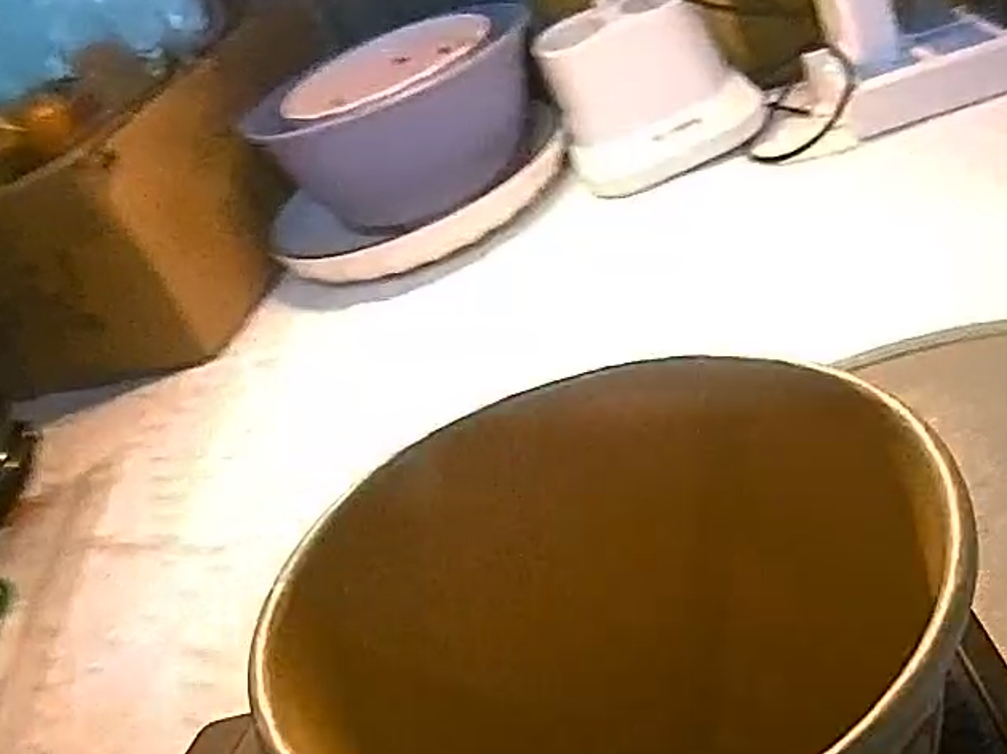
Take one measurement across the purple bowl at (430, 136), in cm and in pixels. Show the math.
Actual span ≈ 13.1 cm
Edges: (294, 181), (524, 70)
Span in the image = √((524 - 294)² + (181 - 70)²) = 255 px
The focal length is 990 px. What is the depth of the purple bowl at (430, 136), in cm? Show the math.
Distance from the camera = focal length × actual span / span in the image = 990 × 13.1 / 255 = 50.9 cm
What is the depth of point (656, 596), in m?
0.125
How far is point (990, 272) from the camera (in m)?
0.342
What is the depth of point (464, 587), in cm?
11.6
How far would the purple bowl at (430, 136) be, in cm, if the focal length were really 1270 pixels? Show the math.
Distance from the camera = focal length × actual span / span in the image = 1270 × 13.1 / 255 = 65.2 cm
